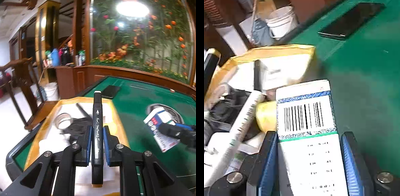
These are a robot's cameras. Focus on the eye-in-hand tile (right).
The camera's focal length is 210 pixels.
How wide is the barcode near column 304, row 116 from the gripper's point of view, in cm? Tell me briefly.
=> To fit around the barcode near column 304, row 116, the fingers should spread 2.3 centimeters.
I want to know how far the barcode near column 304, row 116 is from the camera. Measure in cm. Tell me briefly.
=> Along the camera's viewing axis, the barcode near column 304, row 116 is 12.2 centimeters out.
